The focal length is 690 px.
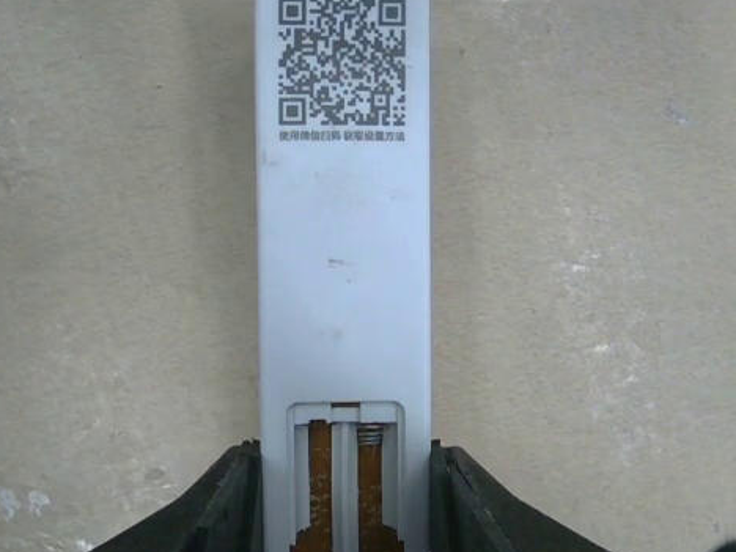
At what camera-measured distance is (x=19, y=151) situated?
0.555 feet

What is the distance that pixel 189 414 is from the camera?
177 millimetres

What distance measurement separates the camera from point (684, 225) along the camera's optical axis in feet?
0.615

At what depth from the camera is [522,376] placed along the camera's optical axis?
0.608 ft

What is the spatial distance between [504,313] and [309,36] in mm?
88

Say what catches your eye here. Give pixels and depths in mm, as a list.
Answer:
- remote control (340, 246): 133 mm

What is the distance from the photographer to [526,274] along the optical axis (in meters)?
0.184

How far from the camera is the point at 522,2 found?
0.590 ft

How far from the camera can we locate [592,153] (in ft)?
0.603

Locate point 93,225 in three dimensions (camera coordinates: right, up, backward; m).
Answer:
(-0.069, 0.013, -0.172)

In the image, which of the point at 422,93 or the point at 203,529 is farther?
the point at 422,93

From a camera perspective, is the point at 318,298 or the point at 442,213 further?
the point at 442,213

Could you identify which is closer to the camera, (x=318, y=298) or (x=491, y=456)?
(x=318, y=298)

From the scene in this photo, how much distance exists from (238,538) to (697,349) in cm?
14.5

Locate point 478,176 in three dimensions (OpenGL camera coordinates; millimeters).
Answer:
(29, 26, -181)

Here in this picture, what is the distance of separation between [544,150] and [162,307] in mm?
108

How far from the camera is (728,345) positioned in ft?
0.626

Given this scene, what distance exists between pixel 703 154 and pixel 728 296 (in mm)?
40
